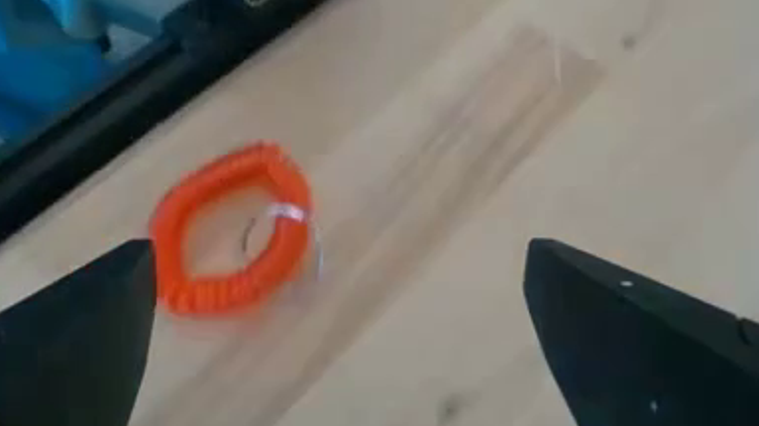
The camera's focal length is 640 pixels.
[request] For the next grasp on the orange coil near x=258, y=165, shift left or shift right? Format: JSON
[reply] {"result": "left"}
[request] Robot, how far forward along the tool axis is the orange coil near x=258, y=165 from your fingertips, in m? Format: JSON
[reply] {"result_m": 0.087}
